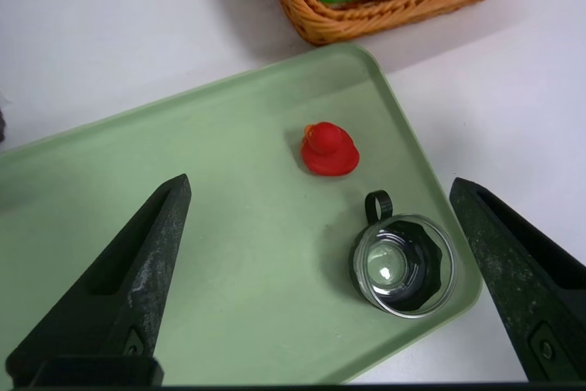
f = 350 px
1. Give an estimate of the distance between the red duck at pixel x=330, y=149 and the green tray at pixel x=241, y=348.
Just about 17.1 centimetres.
2. The red duck less wide than 8 centimetres?
Yes.
3. I want the one farther from the camera, the orange wicker basket or the white desk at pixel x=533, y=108.
Looks like the white desk.
